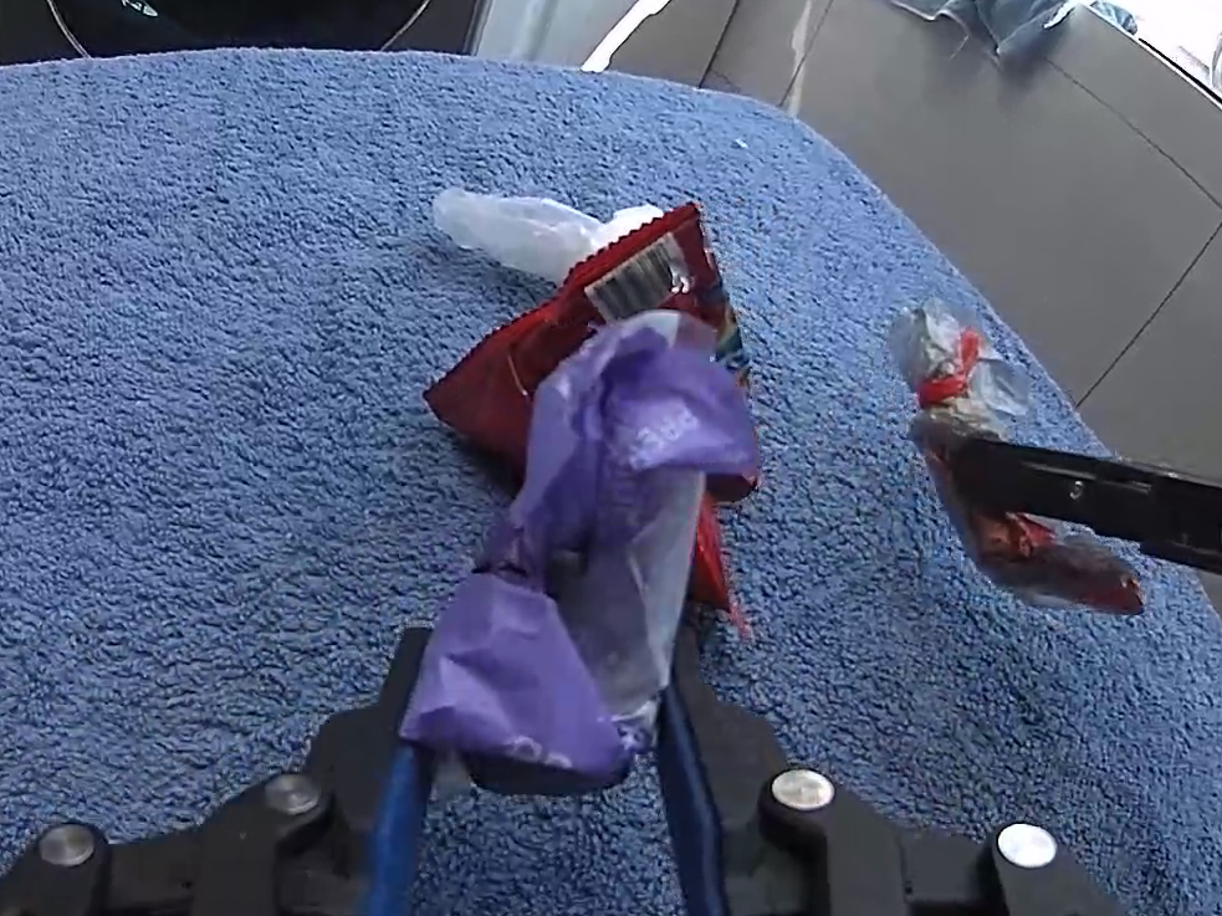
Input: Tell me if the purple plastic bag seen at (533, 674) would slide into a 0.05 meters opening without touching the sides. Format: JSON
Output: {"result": true}
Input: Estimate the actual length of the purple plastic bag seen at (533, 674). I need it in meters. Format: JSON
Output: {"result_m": 0.064}
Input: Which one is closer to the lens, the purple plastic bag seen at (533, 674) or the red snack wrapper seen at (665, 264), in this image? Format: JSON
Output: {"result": "purple plastic bag"}
